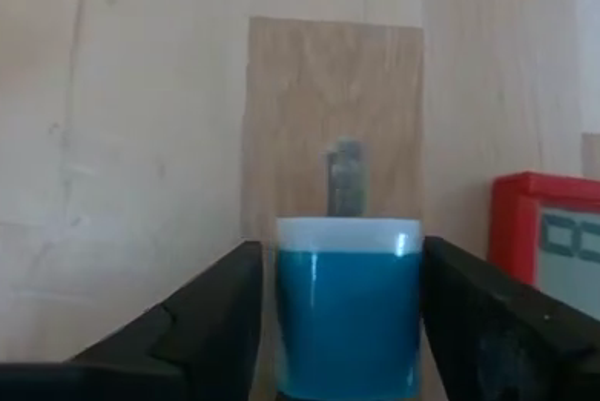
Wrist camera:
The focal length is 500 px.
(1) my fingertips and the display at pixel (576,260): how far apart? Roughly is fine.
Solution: 0.06 meters.
